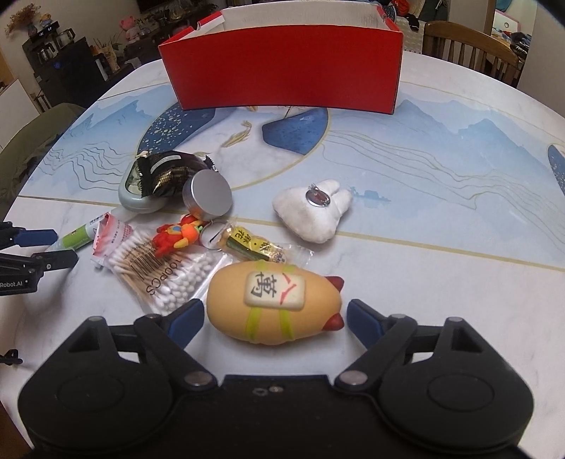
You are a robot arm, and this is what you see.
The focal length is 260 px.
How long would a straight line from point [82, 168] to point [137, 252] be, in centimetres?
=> 24.7
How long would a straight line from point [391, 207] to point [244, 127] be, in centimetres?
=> 18.4
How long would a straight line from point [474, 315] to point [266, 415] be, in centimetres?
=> 18.0
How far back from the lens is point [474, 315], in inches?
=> 5.8
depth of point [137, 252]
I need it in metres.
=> 0.183
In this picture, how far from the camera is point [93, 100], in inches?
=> 65.3
